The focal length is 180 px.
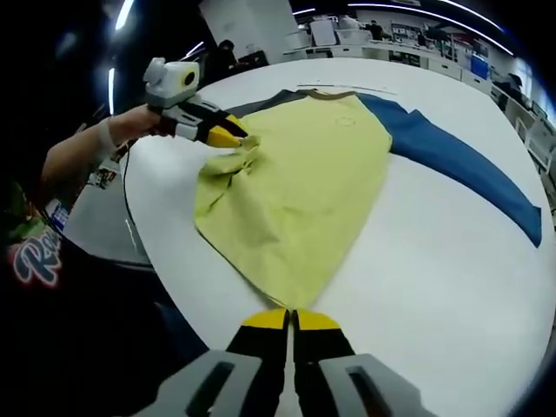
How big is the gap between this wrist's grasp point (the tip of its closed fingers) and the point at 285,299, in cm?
2.2

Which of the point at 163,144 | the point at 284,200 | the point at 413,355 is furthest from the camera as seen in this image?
the point at 163,144

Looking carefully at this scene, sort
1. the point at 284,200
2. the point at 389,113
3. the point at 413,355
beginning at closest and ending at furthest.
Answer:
the point at 413,355, the point at 284,200, the point at 389,113

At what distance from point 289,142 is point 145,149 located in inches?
32.70

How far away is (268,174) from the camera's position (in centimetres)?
22.9

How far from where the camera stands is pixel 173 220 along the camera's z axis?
9.75 inches

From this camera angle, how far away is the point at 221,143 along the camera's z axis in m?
0.22

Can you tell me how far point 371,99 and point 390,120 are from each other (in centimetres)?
8.1

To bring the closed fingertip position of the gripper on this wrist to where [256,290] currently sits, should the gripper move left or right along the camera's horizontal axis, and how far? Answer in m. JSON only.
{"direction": "left", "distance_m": 0.039}

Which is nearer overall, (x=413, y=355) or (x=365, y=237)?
(x=413, y=355)

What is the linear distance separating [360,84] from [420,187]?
384 mm

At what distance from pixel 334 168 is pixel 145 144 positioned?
1.07 meters

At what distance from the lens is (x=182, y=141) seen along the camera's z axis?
0.45 metres

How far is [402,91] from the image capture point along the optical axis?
302 millimetres

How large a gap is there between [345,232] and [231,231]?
12.1 cm

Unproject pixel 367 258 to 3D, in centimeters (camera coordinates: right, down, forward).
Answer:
(6.7, 3.0, 14.3)

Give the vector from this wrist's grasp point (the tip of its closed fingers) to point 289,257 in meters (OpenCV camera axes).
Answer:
(-0.009, -0.025, 0.032)

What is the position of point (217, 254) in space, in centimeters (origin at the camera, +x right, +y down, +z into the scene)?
(-7.6, 3.4, 18.8)

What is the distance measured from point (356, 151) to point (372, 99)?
0.18 meters

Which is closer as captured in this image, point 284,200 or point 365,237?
point 365,237

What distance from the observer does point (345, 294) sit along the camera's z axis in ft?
0.43

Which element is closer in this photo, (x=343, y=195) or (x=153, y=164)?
(x=343, y=195)

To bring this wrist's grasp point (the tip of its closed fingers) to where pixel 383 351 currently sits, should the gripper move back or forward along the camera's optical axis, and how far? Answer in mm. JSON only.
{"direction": "back", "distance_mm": 30}

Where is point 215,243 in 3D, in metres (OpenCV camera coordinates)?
(-0.081, 0.024, 0.195)

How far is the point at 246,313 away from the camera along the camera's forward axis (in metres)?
0.14

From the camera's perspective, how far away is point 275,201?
0.20 metres

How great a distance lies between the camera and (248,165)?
24.5 centimetres
